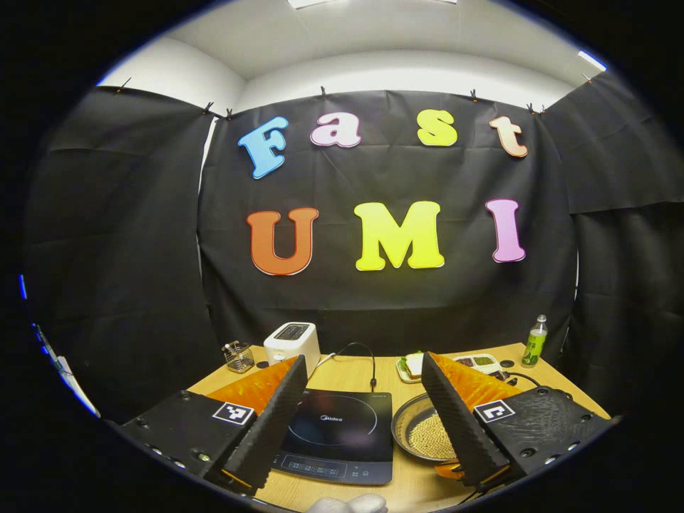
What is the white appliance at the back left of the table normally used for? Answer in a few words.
Toasting bread
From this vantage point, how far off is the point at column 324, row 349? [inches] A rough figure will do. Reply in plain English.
33 in or so.
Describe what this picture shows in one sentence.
A fisheye view past two gripper fingers shows a wooden table with kitchen items such as a cooktop, a pan, a toaster and a green bottle, in front of black curtains with colourful letters spelling "Fast UMI".
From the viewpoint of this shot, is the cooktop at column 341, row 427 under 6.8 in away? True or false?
False.
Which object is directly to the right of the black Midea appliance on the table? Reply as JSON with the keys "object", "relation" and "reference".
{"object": "frying pan", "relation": "next to", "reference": "black Midea appliance"}
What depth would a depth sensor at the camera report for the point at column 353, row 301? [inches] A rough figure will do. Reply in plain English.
Close to 33 in.
